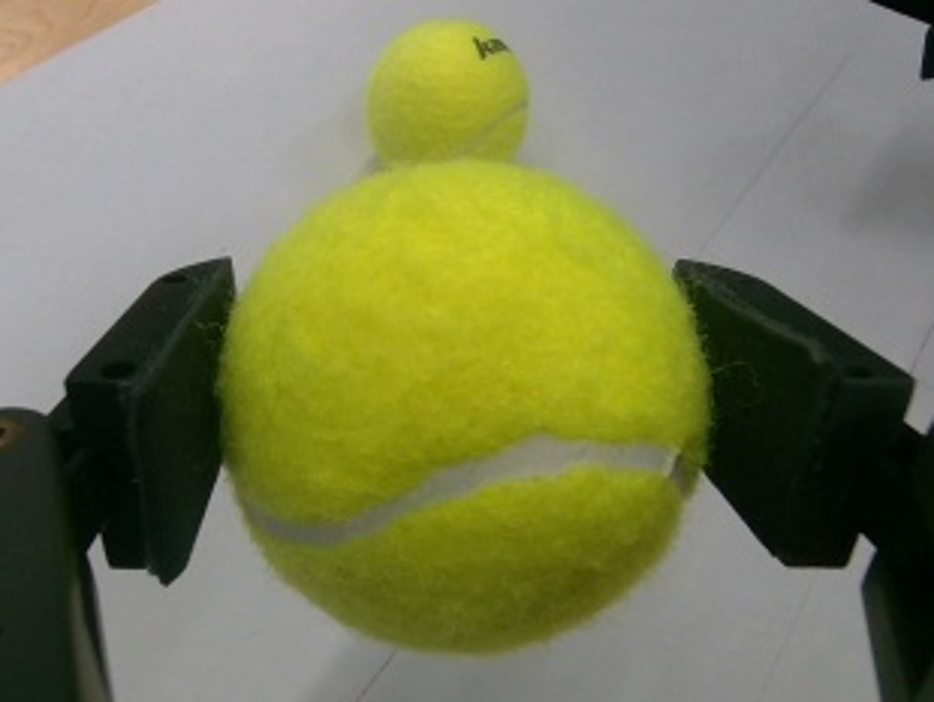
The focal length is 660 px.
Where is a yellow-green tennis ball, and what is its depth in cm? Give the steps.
Position in the image: (447, 97)
Edges: (369, 93), (525, 93)
Size in pixels = 525 - 369 = 156 px
True size ≈ 6.0 cm
Depth = focal length * true size / size in pixels = 660 * 6.0 / 156 = 25.4 cm
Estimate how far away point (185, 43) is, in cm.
32.9
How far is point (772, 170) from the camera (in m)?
0.313
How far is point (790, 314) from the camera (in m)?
0.089
